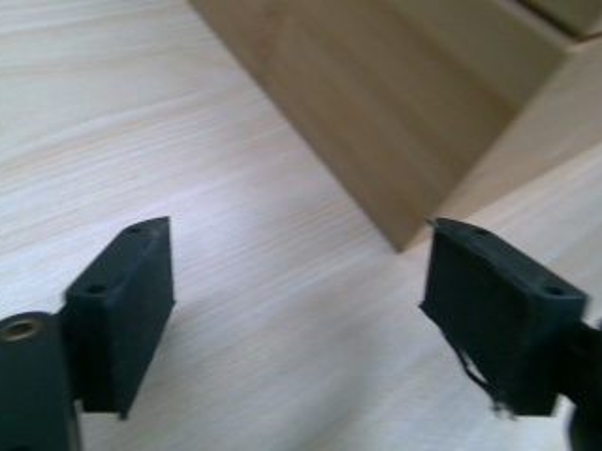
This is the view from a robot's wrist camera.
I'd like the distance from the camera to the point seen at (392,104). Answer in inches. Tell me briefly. Estimated at 4.5 inches.
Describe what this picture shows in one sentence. Two black gripper jaws are held over a pale wood-grain surface, with part of a brown wooden box-like object at the upper right.
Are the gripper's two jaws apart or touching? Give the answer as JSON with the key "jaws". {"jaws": "apart"}
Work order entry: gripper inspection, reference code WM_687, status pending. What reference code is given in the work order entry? WM_687
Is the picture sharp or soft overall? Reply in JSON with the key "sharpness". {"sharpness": "soft"}
